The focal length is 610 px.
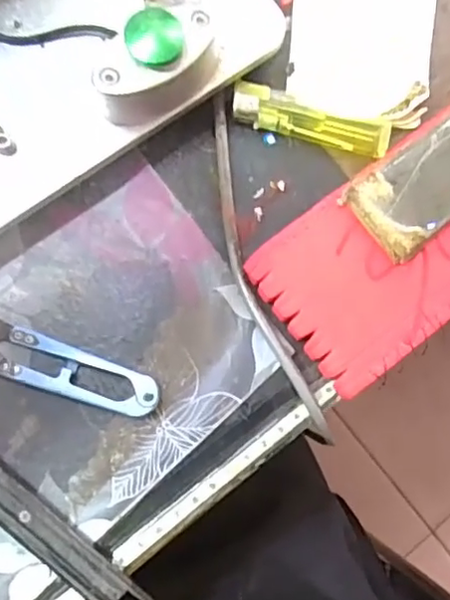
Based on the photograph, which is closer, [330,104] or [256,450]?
[256,450]

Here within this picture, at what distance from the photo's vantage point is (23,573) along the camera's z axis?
0.850ft

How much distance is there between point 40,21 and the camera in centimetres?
29.1

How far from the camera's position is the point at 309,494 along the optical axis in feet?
1.260

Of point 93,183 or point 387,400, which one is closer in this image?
point 93,183

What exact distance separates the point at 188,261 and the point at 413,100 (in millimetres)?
138

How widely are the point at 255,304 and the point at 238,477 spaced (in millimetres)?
80

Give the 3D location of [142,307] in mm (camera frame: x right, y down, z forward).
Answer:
(-37, 4, 285)

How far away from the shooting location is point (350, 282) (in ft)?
0.919

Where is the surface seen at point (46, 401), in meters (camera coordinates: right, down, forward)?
(-0.079, 0.046, 0.276)

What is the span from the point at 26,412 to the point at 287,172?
165 mm

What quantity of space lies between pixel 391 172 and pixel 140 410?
159 mm

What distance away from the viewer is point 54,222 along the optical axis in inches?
11.51

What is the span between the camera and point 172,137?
11.88 inches

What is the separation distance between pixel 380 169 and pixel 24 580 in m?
0.243

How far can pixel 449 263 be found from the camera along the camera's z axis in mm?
285

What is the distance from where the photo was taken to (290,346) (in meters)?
0.280

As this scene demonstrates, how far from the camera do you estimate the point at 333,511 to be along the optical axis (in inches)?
15.43

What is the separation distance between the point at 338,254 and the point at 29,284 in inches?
5.60

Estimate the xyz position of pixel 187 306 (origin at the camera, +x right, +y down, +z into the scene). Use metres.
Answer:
(-0.017, 0.004, 0.287)

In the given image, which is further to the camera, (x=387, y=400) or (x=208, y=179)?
(x=387, y=400)

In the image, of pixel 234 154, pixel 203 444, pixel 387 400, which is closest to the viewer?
pixel 203 444

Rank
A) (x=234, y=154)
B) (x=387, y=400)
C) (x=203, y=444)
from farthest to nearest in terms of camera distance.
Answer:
(x=387, y=400), (x=234, y=154), (x=203, y=444)
